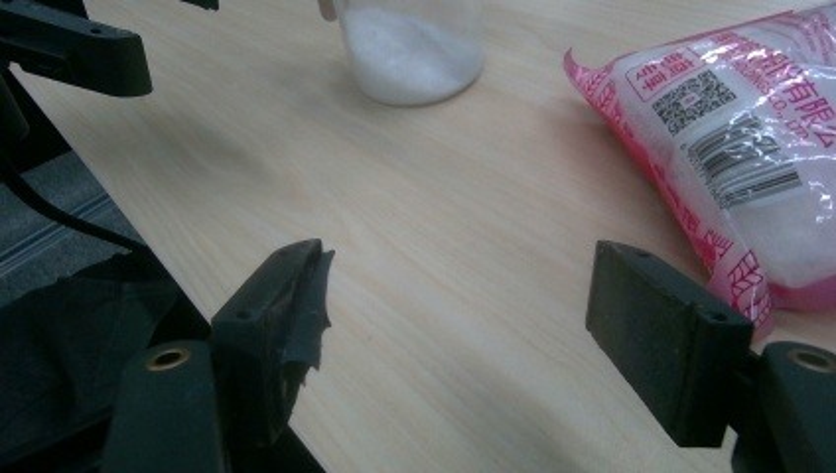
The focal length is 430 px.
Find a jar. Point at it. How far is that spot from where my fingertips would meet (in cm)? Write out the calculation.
Where the fingertips would meet: at (451, 261), depth ≈ 11.2 cm
Jar: at (411, 38), depth ≈ 21.2 cm
Ahead = object depth − fingertip depth = 21.2 − 11.2 = 10.0 cm
Right of the fingertips ≈ -1.2 cm
Down from the fingertips ≈ -10.5 cm
Straight-line distance = √(ahead² + right² + down²) = √(10.0² + (-1.2)² + (-10.5)²) = 14.5 cm
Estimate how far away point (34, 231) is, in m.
1.192
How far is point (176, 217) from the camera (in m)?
0.215
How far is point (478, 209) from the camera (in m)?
0.190
